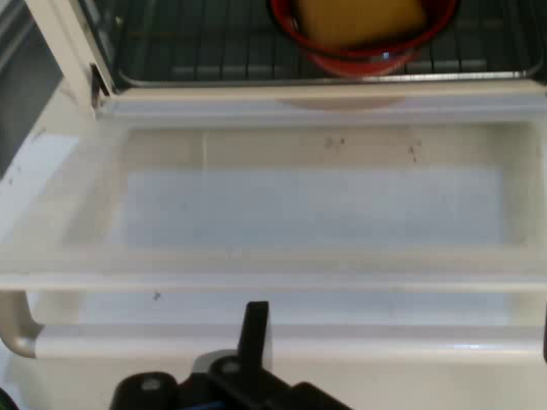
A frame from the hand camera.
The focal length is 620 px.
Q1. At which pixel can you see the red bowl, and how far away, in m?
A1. (351, 55), 0.49 meters

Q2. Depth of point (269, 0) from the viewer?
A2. About 0.53 meters

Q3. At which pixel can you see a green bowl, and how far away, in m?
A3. I can't tell, because I don't see any green bowl.

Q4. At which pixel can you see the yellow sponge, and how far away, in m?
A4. (357, 2), 0.52 meters

